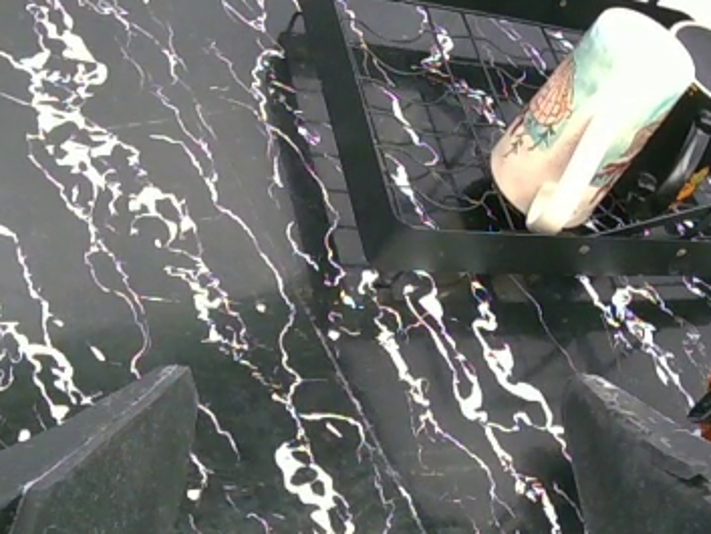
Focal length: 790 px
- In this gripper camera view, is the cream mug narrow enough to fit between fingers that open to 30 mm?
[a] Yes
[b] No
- b
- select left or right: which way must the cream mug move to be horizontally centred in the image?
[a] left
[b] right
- a
